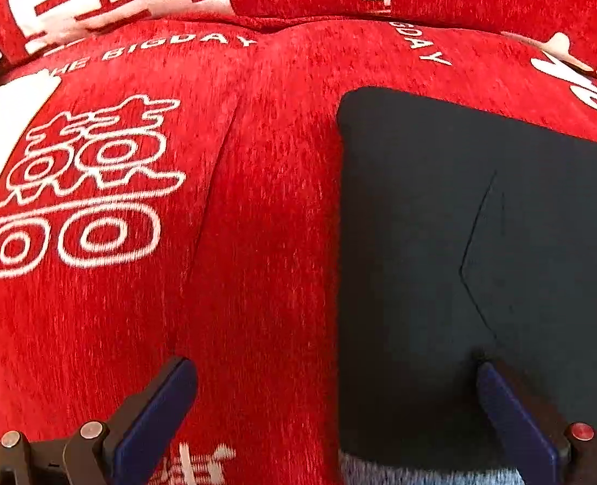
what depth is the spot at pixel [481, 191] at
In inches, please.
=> Close to 5 inches.
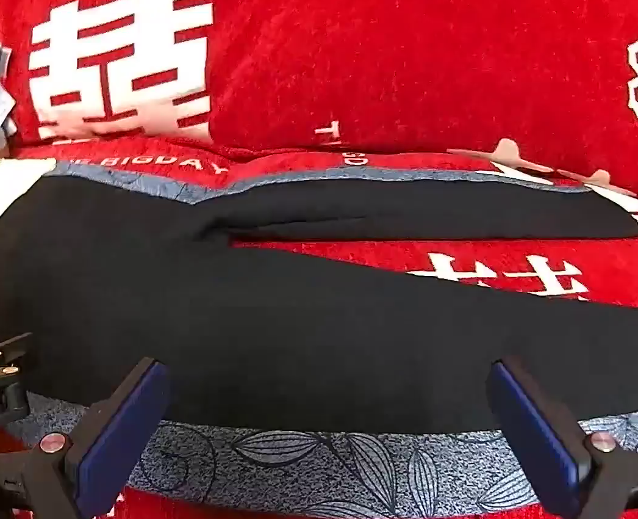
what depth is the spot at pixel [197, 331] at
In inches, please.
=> Close to 10 inches.
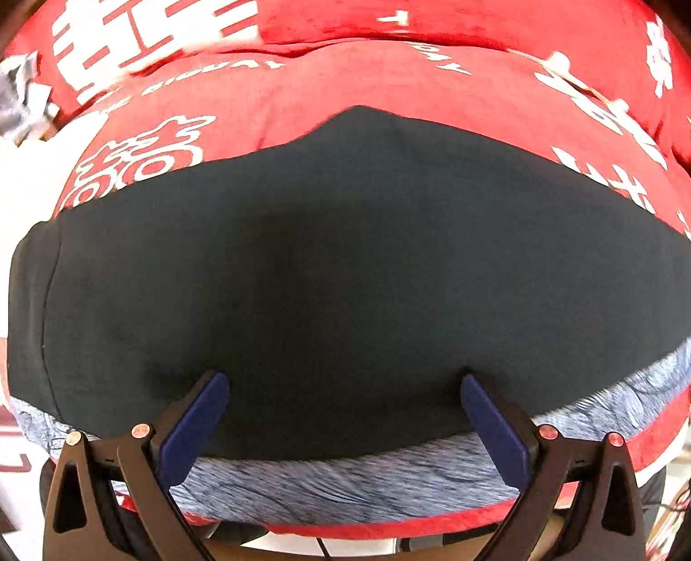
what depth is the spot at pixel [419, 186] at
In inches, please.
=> Close to 5 inches.
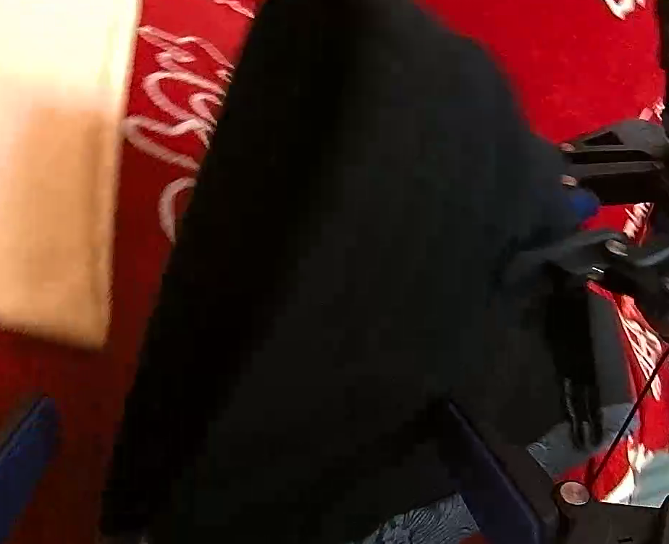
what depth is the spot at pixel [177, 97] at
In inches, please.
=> Close to 8 inches.
